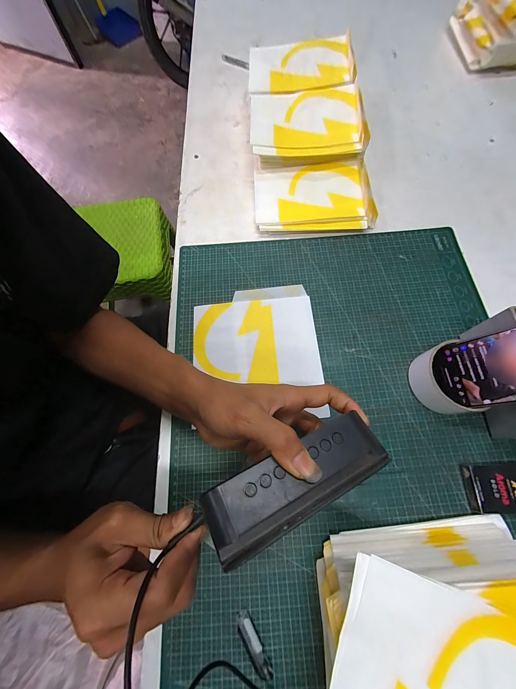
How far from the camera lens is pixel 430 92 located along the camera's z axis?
0.60 metres

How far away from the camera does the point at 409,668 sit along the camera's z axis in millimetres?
183

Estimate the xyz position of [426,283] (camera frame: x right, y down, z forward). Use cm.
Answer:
(25.7, -9.4, 39.3)

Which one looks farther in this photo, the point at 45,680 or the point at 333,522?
the point at 45,680

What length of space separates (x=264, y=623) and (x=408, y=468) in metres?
0.22

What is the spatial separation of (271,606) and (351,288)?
0.40 m

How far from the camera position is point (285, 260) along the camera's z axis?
0.41 metres

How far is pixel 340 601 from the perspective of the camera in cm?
21.0

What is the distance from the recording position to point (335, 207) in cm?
42.1

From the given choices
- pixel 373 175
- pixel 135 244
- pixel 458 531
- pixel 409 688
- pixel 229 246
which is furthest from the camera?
pixel 135 244

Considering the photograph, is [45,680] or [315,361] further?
[45,680]

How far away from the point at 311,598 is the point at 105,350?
0.35 meters

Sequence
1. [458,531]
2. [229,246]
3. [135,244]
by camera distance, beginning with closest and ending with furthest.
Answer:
[458,531], [229,246], [135,244]

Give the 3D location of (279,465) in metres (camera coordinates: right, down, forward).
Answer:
(0.015, 0.082, 0.175)

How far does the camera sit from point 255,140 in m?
0.44

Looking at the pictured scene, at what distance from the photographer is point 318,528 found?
0.29m

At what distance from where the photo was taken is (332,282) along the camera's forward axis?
0.40 m

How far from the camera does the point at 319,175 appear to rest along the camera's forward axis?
1.447 ft

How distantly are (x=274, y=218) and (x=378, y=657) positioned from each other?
499 millimetres

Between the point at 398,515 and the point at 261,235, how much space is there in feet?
1.41

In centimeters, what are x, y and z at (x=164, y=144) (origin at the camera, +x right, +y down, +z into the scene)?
(-56.5, -120.3, 154.6)

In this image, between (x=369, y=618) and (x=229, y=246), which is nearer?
(x=369, y=618)

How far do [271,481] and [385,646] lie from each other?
15.1 cm
